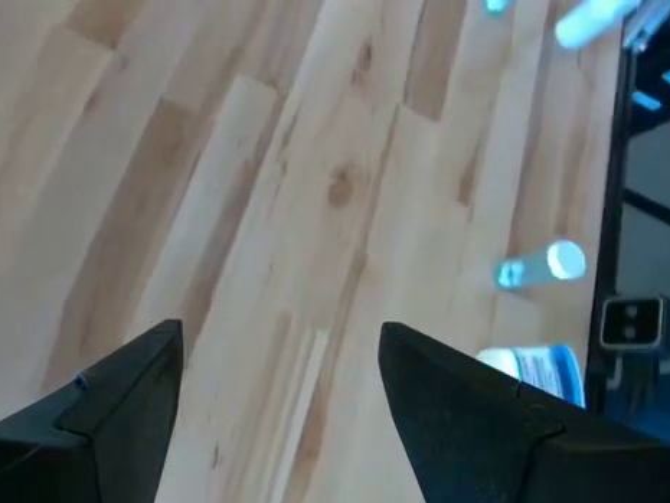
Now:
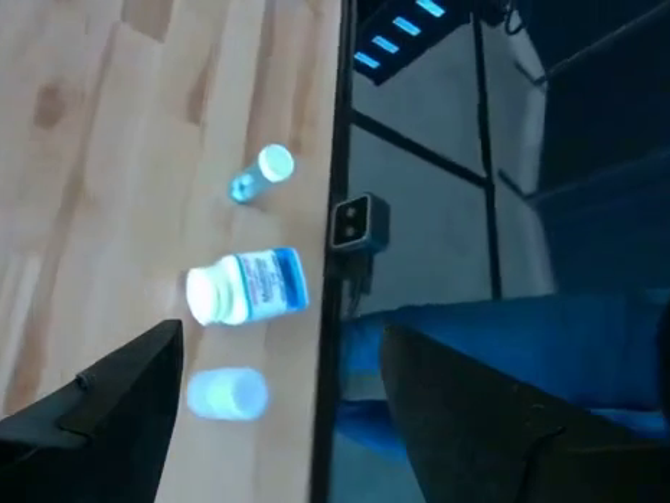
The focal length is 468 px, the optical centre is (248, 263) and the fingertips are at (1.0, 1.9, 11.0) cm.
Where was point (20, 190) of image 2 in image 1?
[314, 266]
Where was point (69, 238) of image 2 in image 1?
[352, 313]
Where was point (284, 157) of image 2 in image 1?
[576, 255]
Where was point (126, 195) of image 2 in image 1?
[401, 274]
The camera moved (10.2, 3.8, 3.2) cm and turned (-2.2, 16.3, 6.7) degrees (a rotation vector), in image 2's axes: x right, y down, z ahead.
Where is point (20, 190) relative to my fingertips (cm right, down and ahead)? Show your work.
Same point in image 1: (314, 266)
Lens distortion: small
Corrected for the turn = (314, 266) rotated by (2.2, -16.3, -6.7) degrees = (179, 248)
Shift in x = 179 - 20 = 159 px
Pixels from centre = 179 - 248 = -69 px
Depth = (focal length · move right - pixels from centre · move ahead) / shift = (468 · 10.2 - (-69) · 3.2) / 159 = (4773.6 - (-220.8)) / 159 = 4994.4 / 159 = 31.4 cm
Right of the camera = (x - centre x) · depth / focal length = (20 - 248) · 31.4 / 468 = -15.3 cm
Down from the camera = (y - centre y) · depth / focal length = (190 - 263) · 31.4 / 468 = -4.9 cm
From the fingertips = (right, down, depth) - fingertips = (-15.3, -4.9, 31.4) - (1.0, 1.9, 11.0) = (-16.3, -6.8, 20.4) cm
If I closed now, would that point be between the fingertips? no
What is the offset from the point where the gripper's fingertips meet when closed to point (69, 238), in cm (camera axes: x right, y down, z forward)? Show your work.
Same point in image 1: (352, 313)
Lens distortion: small
Corrected for the turn = (352, 313) rotated by (2.2, -16.3, -6.7) degrees = (221, 289)
Shift in x = 221 - 69 = 152 px
Pixels from centre = 221 - 248 = -27 px
Depth = (focal length · move right - pixels from centre · move ahead) / shift = (468 · 10.2 - (-27) · 3.2) / 152 = (4773.6 - (-86.4)) / 152 = 4860 / 152 = 32.0 cm
Right of the camera = (x - centre x) · depth / focal length = (69 - 248) · 32.0 / 468 = -12.2 cm
Down from the camera = (y - centre y) · depth / focal length = (238 - 263) · 32.0 / 468 = -1.7 cm
From the fingertips = (right, down, depth) - fingertips = (-12.2, -1.7, 32.0) - (1.0, 1.9, 11.0) = (-13.2, -3.6, 21.0) cm
If I closed now, would that point be between the fingertips? no
